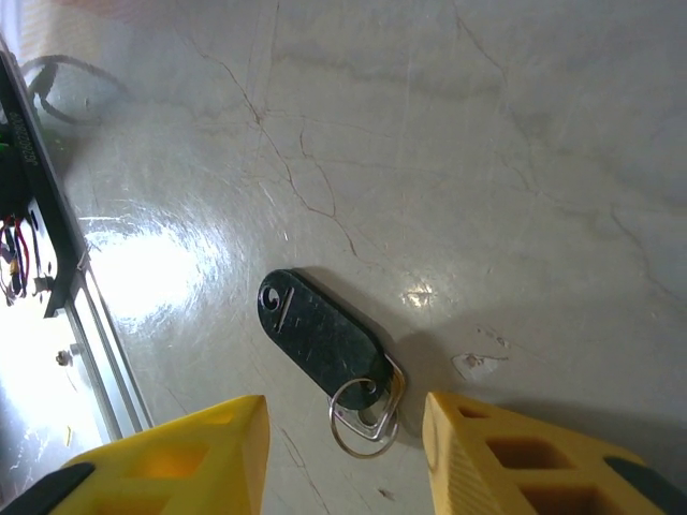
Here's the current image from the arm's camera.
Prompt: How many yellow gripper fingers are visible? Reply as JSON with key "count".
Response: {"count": 2}

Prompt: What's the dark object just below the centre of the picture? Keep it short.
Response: A dark key tag with a metal ring

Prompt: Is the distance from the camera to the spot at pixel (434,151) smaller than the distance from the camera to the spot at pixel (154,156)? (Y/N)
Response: Y

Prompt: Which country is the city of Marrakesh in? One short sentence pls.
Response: Marrakesh is in Morocco.

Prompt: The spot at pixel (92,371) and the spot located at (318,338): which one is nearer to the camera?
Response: spot located at (318,338)

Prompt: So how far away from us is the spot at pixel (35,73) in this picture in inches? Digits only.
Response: 10.1

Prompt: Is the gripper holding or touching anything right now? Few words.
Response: No, nothing in its grip

